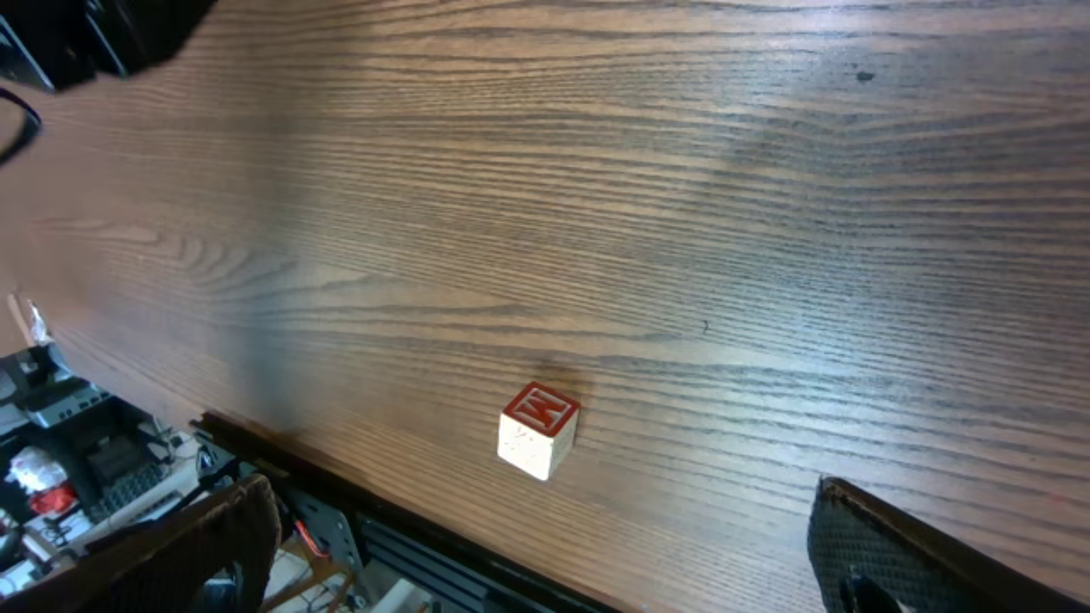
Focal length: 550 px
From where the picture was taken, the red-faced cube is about 0.27 m away.
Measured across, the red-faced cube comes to 0.04 m.
